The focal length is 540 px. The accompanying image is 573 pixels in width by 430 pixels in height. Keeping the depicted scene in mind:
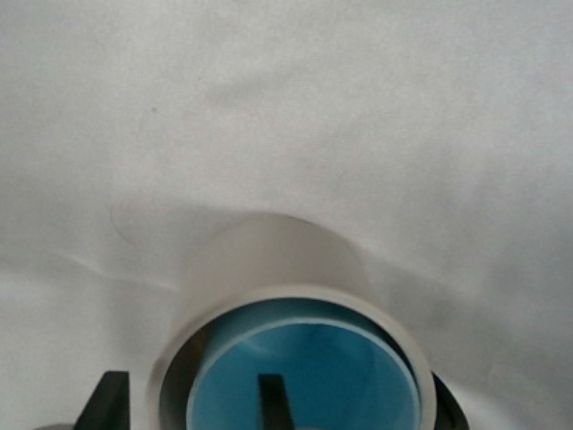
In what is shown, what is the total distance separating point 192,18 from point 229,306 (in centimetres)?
12.1

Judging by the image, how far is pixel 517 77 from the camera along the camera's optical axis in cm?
23.6

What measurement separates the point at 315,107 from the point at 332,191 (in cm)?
3.8

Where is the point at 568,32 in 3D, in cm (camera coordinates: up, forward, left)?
(7.4, 23.3, -11.3)

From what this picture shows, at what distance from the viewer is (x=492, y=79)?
23.5 centimetres

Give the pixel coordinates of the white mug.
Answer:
(264, 265)

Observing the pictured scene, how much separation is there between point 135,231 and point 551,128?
0.19 meters

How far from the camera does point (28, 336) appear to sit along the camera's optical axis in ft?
0.82

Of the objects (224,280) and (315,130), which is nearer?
(224,280)

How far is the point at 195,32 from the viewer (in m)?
0.22

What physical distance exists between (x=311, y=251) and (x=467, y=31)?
0.11m

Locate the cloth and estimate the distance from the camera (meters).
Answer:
(55, 81), 0.218 meters

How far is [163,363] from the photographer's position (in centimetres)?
16.5

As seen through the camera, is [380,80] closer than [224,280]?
No

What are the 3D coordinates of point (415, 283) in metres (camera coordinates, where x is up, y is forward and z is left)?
(-0.032, 0.259, -0.059)

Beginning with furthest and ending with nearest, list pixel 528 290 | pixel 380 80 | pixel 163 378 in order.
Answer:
pixel 528 290 → pixel 380 80 → pixel 163 378

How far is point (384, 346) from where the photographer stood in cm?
18.1

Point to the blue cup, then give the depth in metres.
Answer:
(348, 391), 0.218 metres

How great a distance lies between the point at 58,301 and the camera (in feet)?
0.81

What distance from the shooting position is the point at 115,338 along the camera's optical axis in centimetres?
25.5
